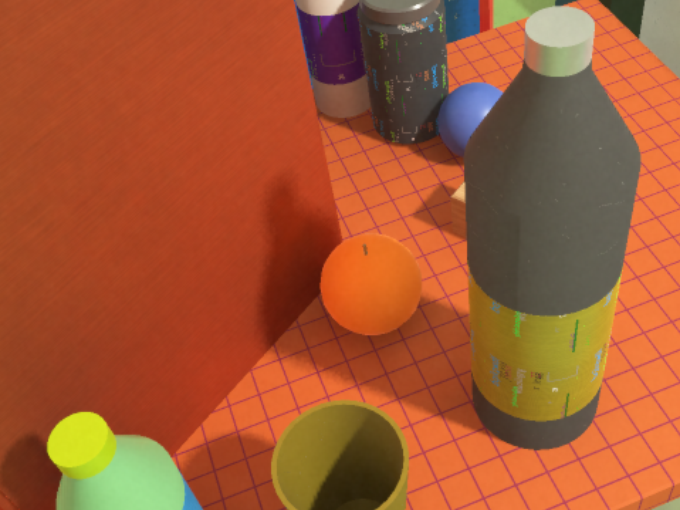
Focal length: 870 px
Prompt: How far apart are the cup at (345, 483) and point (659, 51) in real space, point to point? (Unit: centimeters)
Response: approx. 65.0 cm

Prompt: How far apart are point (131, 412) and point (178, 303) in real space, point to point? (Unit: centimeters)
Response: approx. 7.8 cm

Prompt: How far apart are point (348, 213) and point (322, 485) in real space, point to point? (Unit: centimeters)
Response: approx. 27.2 cm

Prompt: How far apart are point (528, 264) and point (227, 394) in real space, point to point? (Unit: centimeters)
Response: approx. 29.3 cm

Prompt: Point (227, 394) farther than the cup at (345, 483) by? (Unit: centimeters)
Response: approx. 8.6 cm

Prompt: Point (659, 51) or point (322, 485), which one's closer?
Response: point (322, 485)

